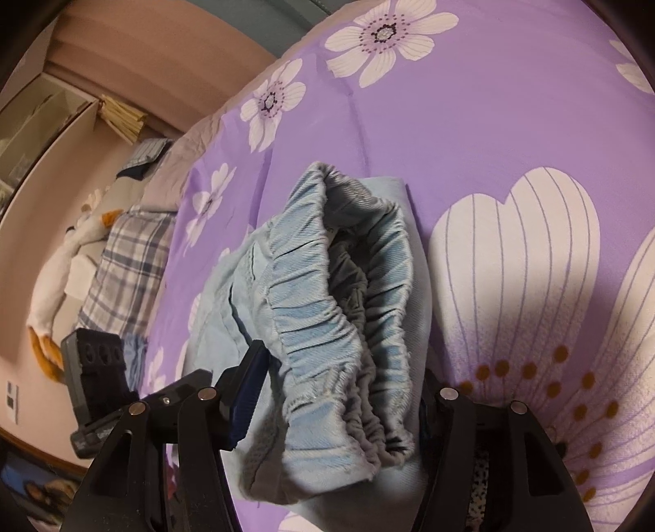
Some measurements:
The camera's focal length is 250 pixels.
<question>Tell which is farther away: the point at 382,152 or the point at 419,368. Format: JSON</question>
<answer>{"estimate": "point at 382,152"}</answer>
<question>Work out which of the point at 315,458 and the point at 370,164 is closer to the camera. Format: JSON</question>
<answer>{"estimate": "point at 315,458"}</answer>
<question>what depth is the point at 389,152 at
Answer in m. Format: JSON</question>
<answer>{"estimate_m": 0.165}</answer>
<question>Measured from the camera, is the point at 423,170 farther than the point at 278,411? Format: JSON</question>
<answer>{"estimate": true}</answer>
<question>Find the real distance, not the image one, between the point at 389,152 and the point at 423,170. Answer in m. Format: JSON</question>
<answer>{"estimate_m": 0.043}</answer>
